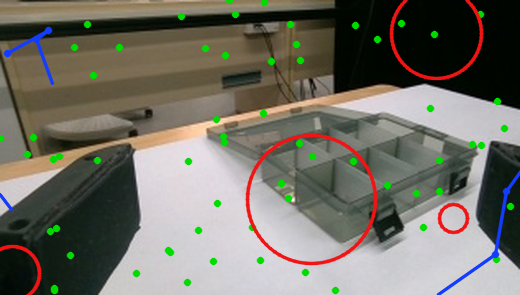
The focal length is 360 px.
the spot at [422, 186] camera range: 0.328 m.
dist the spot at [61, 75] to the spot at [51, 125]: 0.278 m.
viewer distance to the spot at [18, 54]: 1.172 m.
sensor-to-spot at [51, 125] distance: 1.445 m.
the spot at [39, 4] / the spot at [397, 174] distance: 1.285 m.
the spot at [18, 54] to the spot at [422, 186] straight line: 1.311 m.
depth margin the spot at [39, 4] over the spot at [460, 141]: 0.781 m.
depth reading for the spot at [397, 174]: 0.342 m.
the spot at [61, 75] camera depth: 1.264 m.
